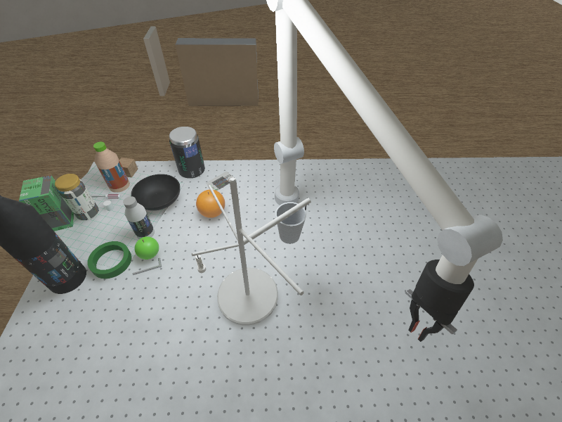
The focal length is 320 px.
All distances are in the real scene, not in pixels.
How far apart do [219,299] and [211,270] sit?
9.4 centimetres

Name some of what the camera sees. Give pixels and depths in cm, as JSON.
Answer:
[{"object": "jar", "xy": [76, 197], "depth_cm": 86.0}, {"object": "bottle", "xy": [110, 168], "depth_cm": 94.0}, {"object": "cube", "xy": [128, 166], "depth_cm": 102.8}]

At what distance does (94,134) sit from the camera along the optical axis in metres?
2.252

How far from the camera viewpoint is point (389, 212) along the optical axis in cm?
97.6

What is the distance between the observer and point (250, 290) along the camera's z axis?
0.781m

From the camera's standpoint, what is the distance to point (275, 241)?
896 mm

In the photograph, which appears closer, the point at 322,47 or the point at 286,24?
the point at 322,47

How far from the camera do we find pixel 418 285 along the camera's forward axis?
534 millimetres

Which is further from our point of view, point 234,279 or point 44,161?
point 44,161

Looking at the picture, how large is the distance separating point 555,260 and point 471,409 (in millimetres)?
510

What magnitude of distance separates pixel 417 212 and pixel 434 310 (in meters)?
0.503

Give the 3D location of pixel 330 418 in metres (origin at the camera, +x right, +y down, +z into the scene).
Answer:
(0.097, 0.404, 0.622)

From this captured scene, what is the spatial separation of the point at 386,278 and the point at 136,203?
0.671 metres

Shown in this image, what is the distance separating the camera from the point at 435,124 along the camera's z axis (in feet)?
7.904

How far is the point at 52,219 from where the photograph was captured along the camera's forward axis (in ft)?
2.866

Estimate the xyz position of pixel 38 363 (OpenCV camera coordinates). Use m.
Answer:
(-0.516, 0.324, 0.677)

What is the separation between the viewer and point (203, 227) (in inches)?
36.38

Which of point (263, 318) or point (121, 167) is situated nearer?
point (263, 318)
